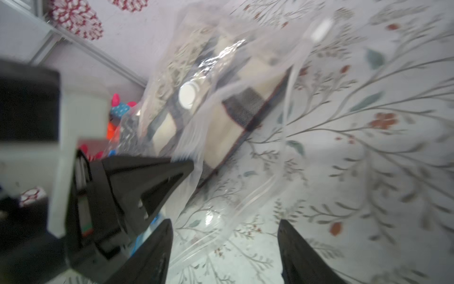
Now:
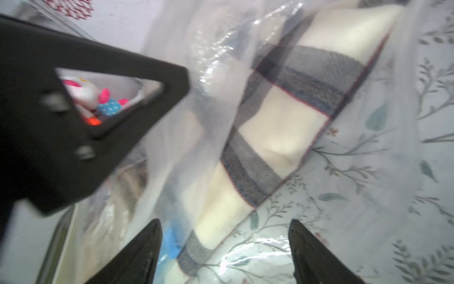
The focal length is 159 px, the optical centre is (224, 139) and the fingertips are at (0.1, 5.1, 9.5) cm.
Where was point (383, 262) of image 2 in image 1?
[267, 214]
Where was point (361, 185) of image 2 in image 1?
[267, 164]
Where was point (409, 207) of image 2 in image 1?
[287, 177]
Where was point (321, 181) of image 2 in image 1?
[247, 163]
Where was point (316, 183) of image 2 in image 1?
[243, 164]
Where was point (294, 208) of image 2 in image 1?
[229, 183]
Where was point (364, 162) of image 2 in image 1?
[272, 147]
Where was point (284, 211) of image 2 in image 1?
[223, 186]
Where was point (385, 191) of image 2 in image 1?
[278, 167]
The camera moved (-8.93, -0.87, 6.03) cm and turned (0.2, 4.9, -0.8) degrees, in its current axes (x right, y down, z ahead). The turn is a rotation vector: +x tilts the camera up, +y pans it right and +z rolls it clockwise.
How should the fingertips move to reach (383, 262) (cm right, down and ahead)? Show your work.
Same point in image 1: (267, 214)
Lens distortion: small
Corrected for the turn = (267, 214) rotated by (-0.2, -4.9, 0.8) degrees = (252, 214)
Disparity in x = 252 - 383 = -131 px
Pixels from centre = 252 - 224 = 28 px
Depth = (focal length * move right - pixels from centre * move ahead) / disparity = (159 * (-8.93) - 28 * 6.03) / (-131) = (-1419.87 - 168.84) / (-131) = -1588.71 / (-131) = 12.1 cm
Right of the camera ≈ 12.1 cm
Down from the camera ≈ 8.8 cm
Offset = (right, down, depth) - fingertips = (12.1, 8.8, 12.1) - (0.1, 5.1, 9.5) = (12.0, 3.7, 2.6) cm
Would the fingertips close on that exact spot? no
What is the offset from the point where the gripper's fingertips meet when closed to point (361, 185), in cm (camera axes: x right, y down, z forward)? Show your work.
Same point in image 1: (267, 164)
Lens distortion: small
Corrected for the turn = (267, 164) rotated by (-0.2, -4.9, 0.8) degrees = (252, 165)
Disparity in x = 252 - 361 = -109 px
Pixels from centre = 252 - 224 = 28 px
Depth = (focal length * move right - pixels from centre * move ahead) / disparity = (159 * (-8.93) - 28 * 6.03) / (-109) = (-1419.87 - 168.84) / (-109) = -1588.71 / (-109) = 14.6 cm
Right of the camera ≈ 12.6 cm
Down from the camera ≈ 3.9 cm
Offset = (right, down, depth) - fingertips = (12.6, 3.9, 14.6) - (0.1, 5.1, 9.5) = (12.5, -1.2, 5.1) cm
Would the fingertips close on that exact spot? no
